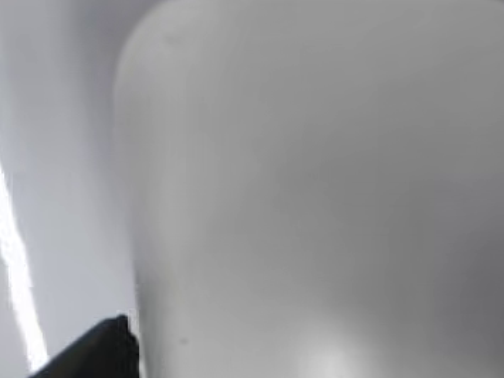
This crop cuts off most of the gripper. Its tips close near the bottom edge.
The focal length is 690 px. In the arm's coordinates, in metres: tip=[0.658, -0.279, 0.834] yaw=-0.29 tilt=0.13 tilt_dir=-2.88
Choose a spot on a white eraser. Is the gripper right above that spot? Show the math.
White eraser: at (344, 270)
Going straight down, the gripper lands at: (340, 362)
Offset right in the image: about 0.001 m
Offset up in the image: about 0.023 m
Image right, in the arm's axes = (cos(yaw), sin(yaw)) = (cos(-0.29), sin(-0.29)) = (0.958, -0.286)
Image up, in the arm's axes = (-sin(yaw), cos(yaw)) = (0.286, 0.958)
Move = offset right * image right + offset up * image up = 0.001 * (0.958, -0.286) + 0.023 * (0.286, 0.958) = (0.008, 0.022) m
Target = tip + move = (0.658, -0.279) + (0.008, 0.022) = (0.666, -0.257) m
Length of the move = sqrt(0.008^2 + 0.022^2) = 0.023 m
Lined up (within 0.02 m)? 0.023 >= 0.02, so no
